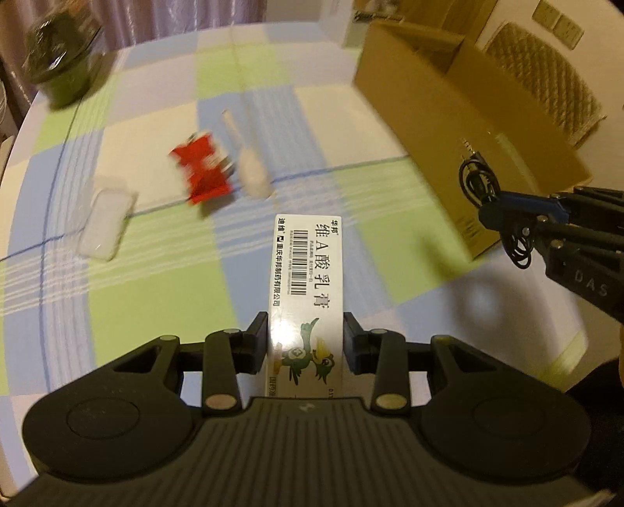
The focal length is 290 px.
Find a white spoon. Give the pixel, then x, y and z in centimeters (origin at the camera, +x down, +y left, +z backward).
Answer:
[251,171], at (-8.3, 5.9, -30.0)

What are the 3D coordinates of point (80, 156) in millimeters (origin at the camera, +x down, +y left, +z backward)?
(-126, 308, -293)

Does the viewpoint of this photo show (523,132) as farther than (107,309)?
Yes

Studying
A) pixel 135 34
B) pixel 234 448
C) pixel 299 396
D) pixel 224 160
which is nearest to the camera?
pixel 234 448

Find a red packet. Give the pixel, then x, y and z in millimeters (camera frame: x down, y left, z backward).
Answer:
[202,174], at (-71, 99, -258)

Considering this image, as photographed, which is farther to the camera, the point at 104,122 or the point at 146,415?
the point at 104,122

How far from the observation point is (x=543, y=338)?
0.28 m

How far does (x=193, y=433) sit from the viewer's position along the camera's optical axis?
0.160 feet

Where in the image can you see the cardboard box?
(460, 94)

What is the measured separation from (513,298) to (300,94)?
41.0 centimetres

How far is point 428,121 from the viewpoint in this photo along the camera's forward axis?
0.30 metres

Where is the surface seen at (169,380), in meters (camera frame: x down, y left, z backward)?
(0.038, 0.040, -0.072)

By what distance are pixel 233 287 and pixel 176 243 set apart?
0.07 m

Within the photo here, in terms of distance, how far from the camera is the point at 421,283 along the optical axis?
288 millimetres

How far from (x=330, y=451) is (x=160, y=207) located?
0.30 meters

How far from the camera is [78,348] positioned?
0.20m

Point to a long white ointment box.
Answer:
[308,273]

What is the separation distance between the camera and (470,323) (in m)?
0.28

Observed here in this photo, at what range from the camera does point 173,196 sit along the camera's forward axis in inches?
11.44

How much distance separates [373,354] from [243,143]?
0.30 meters

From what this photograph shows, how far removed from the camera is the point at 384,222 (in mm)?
315

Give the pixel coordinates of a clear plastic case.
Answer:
(103,222)

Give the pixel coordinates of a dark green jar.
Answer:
[58,74]
